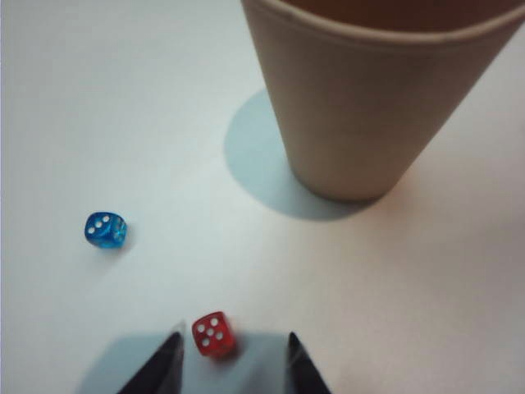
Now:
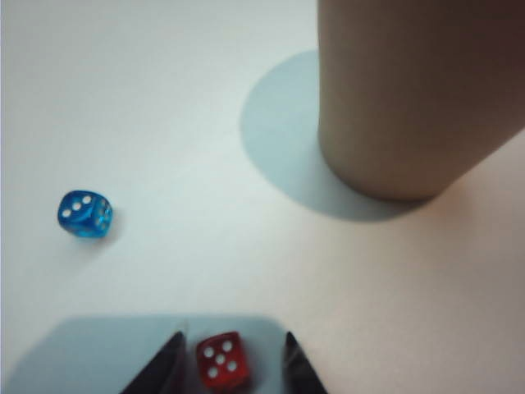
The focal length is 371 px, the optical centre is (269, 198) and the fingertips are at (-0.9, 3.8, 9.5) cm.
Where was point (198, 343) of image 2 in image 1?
[192, 324]
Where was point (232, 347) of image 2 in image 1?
[218, 322]
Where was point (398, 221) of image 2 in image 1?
[354, 218]
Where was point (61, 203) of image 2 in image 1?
[86, 223]
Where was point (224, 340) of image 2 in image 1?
[212, 318]
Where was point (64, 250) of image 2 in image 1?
[90, 260]
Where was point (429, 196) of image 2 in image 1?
[377, 196]
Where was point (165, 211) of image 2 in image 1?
[167, 223]
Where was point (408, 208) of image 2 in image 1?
[362, 207]
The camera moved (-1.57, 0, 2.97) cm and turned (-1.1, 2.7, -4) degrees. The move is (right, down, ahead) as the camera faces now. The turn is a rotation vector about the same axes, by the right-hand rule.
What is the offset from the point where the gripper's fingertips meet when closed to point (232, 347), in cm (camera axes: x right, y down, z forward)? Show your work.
In image 1: (218, 322)
Lens distortion: small
Corrected for the turn = (218, 322) rotated by (1.1, -2.7, 4) degrees = (192, 311)
Parallax in x = 192 - 232 = -40 px
Pixels from centre = 192 - 269 = -77 px
Depth = (focal length * move right - pixels from centre * move ahead) / parallax = (371 * (-1.57) - (-77) * 2.97) / (-40) = (-582.47 - (-228.69)) / (-40) = -353.78 / (-40) = 8.8 cm
Right of the camera = (x - centre x) * depth / focal length = (232 - 269) * 8.8 / 371 = -0.9 cm
Down from the camera = (y - centre y) * depth / focal length = (347 - 198) * 8.8 / 371 = 3.5 cm
Offset = (right, down, depth) - fingertips = (-0.9, 3.5, 8.8) - (-0.9, 3.8, 9.5) = (0.0, -0.3, -0.7) cm
Between the fingers? yes
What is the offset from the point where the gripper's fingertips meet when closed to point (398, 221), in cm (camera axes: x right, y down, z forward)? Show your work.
In image 1: (354, 218)
Lens distortion: small
Corrected for the turn = (354, 218) rotated by (1.1, -2.7, 4) degrees = (334, 216)
Parallax in x = 334 - 398 = -64 px
Pixels from centre = 334 - 269 = 65 px
Depth = (focal length * move right - pixels from centre * move ahead) / parallax = (371 * (-1.57) - 65 * 2.97) / (-64) = (-582.47 - 193.05) / (-64) = -775.52 / (-64) = 12.1 cm
Right of the camera = (x - centre x) * depth / focal length = (398 - 269) * 12.1 / 371 = 4.2 cm
Down from the camera = (y - centre y) * depth / focal length = (221 - 198) * 12.1 / 371 = 0.8 cm
Offset = (right, down, depth) - fingertips = (4.2, 0.8, 12.1) - (-0.9, 3.8, 9.5) = (5.1, -3.0, 2.6) cm
Between the fingers? no
